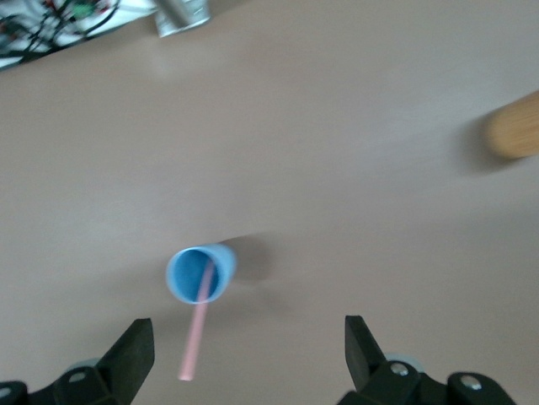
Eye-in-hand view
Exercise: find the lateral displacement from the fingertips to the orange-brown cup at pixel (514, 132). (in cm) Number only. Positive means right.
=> +33.2
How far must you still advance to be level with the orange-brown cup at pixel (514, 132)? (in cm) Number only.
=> 27.1
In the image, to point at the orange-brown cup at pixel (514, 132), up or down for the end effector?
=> up
